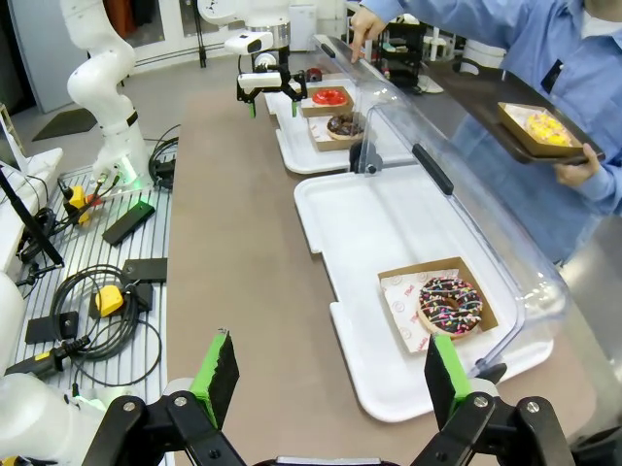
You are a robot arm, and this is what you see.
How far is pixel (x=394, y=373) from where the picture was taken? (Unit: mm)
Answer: 425 millimeters.
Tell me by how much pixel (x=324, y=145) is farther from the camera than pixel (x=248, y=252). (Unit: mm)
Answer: 177 millimeters.
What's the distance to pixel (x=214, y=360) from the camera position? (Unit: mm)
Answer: 115 millimeters.
